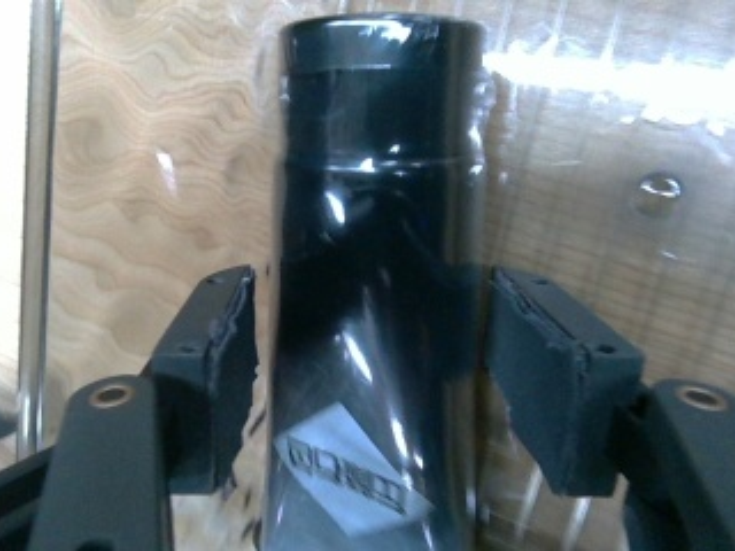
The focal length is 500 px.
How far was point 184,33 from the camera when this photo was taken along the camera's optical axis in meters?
0.136

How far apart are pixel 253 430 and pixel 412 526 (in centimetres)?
7.5

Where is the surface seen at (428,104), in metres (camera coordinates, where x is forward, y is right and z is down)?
(0.073, 0.009, -0.025)

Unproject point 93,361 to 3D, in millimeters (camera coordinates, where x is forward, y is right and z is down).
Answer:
(171, -99, 31)

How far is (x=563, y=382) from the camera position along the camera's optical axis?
7.3 cm

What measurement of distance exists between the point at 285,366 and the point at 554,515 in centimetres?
7.7

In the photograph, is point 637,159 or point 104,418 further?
point 637,159

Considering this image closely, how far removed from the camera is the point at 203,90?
5.39 inches

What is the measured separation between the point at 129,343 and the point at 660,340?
15.2 cm

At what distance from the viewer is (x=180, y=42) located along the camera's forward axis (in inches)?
5.40

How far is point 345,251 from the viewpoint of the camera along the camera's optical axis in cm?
7.5

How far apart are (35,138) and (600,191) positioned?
6.96 inches

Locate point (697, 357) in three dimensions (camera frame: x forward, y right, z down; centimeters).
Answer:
(10.6, 6.6, 1.6)

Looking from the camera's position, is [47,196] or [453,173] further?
[47,196]

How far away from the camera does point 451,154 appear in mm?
76

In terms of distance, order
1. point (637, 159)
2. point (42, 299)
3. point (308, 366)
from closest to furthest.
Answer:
point (308, 366) → point (637, 159) → point (42, 299)

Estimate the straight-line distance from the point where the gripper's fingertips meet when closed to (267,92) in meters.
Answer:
0.063

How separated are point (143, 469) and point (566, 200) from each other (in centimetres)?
9.5

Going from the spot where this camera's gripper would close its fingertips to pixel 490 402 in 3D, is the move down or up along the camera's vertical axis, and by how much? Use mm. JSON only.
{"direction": "down", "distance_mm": 21}

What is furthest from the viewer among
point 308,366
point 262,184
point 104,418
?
point 262,184

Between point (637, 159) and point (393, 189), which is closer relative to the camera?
point (393, 189)

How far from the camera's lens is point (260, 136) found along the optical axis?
0.132 metres

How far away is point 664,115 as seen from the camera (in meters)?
0.101

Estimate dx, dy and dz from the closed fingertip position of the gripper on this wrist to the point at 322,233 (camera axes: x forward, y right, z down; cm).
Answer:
(-3.7, -0.7, -1.3)

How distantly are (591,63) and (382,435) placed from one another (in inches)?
3.28

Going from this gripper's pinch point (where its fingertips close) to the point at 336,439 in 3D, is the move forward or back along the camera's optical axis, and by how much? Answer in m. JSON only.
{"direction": "back", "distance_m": 0.030}

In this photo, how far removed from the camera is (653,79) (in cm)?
10.0
